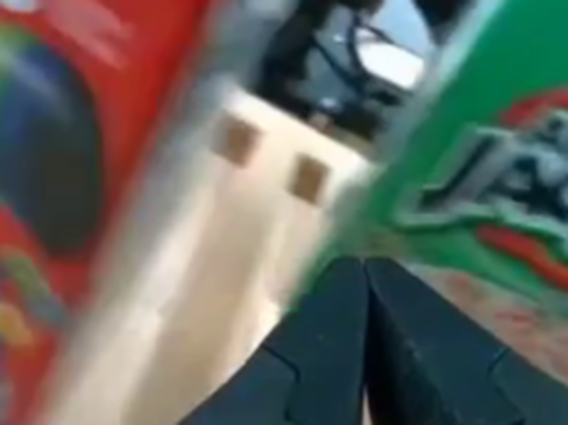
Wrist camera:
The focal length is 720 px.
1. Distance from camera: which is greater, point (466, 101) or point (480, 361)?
point (466, 101)
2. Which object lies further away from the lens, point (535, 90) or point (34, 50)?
point (535, 90)
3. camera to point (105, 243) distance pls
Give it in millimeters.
100mm
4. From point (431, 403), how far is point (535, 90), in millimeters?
79mm
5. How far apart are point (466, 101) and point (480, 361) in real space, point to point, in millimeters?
74mm
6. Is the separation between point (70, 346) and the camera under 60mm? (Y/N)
N
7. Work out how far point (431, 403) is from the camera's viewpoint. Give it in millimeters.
70mm
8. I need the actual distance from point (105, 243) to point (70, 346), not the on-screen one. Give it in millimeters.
26mm
